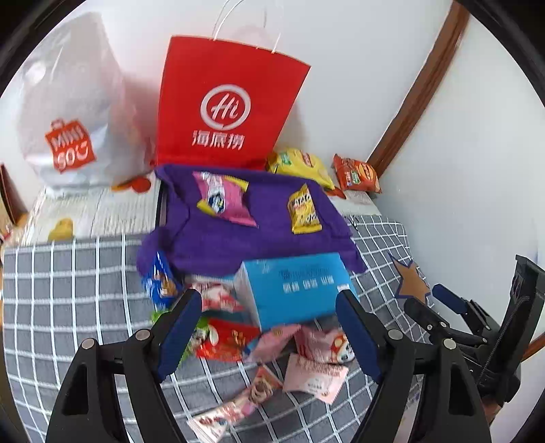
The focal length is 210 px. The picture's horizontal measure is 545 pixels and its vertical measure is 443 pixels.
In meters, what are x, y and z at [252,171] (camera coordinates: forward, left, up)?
(0.405, 0.031, 0.131)

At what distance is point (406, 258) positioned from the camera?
481 mm

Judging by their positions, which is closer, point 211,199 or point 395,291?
point 211,199

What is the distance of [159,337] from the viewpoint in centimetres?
6.8

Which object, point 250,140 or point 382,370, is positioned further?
point 250,140

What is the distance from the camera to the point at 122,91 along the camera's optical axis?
20.8 centimetres

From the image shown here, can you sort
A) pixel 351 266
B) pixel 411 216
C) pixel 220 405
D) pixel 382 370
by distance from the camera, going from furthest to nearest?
pixel 411 216 → pixel 351 266 → pixel 220 405 → pixel 382 370

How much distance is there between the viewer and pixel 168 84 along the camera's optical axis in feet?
0.747

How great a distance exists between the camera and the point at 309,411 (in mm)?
192

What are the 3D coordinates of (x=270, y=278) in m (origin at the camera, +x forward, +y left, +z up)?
(0.242, -0.003, -0.049)

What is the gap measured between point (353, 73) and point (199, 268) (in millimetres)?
586

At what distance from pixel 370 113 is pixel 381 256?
0.443 metres

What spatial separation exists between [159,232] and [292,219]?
231 mm

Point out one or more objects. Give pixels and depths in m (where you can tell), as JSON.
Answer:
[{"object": "blue box", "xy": [293, 286], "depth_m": 0.245}, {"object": "white plastic bag", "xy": [68, 112]}, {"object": "purple cloth", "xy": [238, 235], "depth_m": 0.335}, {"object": "yellow triangular snack pack", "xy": [303, 211], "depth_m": 0.372}, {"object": "pink snack pack", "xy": [221, 198], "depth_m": 0.296}]

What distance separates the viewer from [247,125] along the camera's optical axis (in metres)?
0.336

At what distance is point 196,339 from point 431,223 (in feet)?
2.270

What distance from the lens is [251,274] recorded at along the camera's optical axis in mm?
240

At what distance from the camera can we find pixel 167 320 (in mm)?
78
